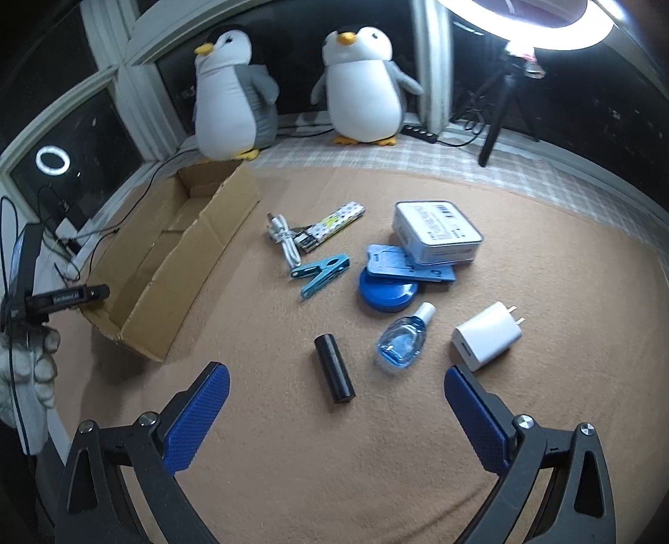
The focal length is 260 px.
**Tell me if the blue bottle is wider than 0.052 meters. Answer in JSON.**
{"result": false}

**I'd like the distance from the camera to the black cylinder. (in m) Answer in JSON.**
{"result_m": 0.180}

